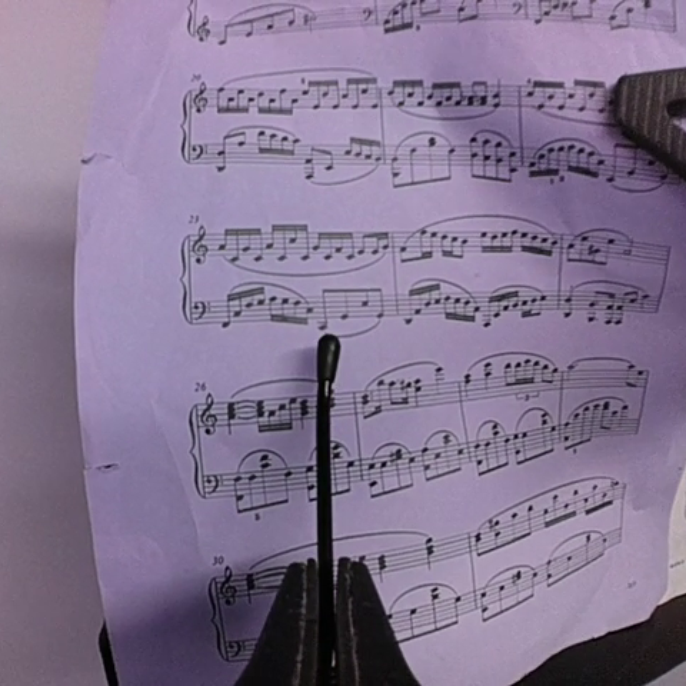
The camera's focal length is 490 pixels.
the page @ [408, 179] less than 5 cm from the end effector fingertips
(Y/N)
N
